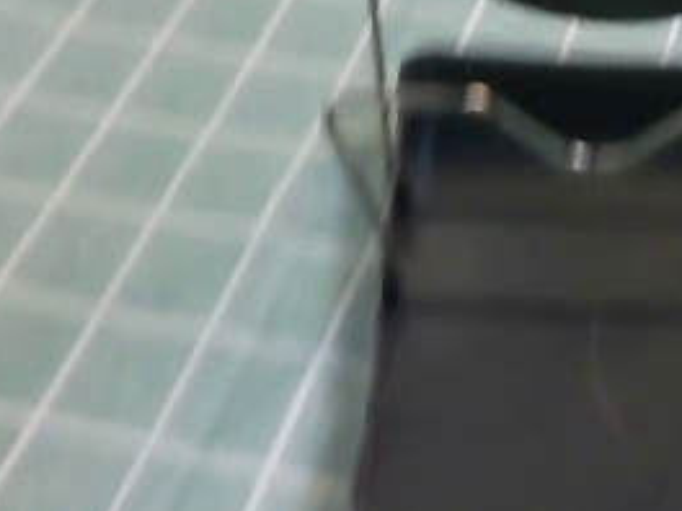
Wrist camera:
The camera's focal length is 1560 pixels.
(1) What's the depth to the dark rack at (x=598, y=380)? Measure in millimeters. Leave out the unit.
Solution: 526
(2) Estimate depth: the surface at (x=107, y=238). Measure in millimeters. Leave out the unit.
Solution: 596
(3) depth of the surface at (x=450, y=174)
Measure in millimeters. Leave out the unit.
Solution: 601
